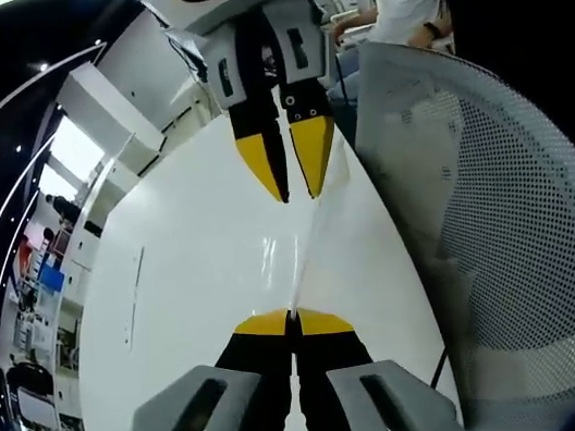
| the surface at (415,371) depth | 16.5 centimetres. |
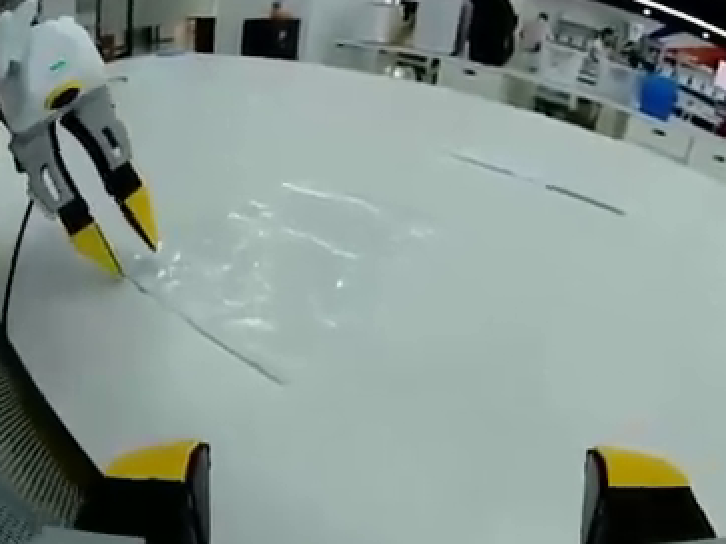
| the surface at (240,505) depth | 16.7 centimetres. |
